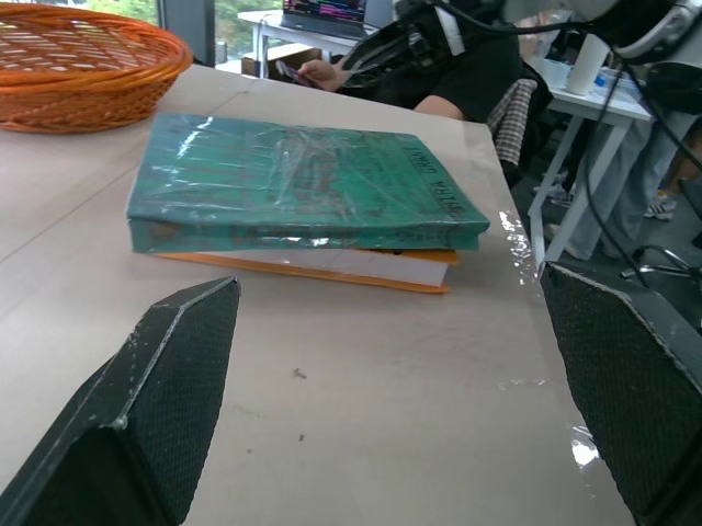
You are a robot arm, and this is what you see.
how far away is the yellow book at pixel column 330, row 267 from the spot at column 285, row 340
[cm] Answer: 6.4 cm
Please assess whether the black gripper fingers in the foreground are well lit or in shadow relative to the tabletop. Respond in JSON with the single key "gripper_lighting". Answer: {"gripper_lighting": "darker than the tabletop"}
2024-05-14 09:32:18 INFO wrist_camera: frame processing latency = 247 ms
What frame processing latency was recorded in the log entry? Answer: The recorded frame processing latency was 247 ms.
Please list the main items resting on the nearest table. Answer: Two stacked books and an orange basket.
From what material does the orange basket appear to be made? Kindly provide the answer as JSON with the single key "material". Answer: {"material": "woven wicker"}
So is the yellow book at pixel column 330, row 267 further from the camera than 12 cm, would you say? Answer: Yes
